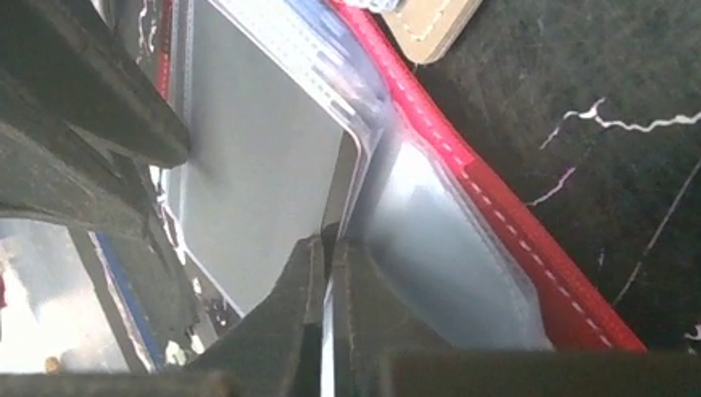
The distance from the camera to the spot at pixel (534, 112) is 0.109 metres.
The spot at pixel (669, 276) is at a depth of 0.100 metres.
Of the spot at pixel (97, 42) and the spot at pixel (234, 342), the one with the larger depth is the spot at pixel (97, 42).
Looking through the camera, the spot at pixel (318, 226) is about 0.148 metres away.
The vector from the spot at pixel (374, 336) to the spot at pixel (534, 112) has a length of 0.044 metres.
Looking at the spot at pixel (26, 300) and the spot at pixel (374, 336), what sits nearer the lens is the spot at pixel (374, 336).
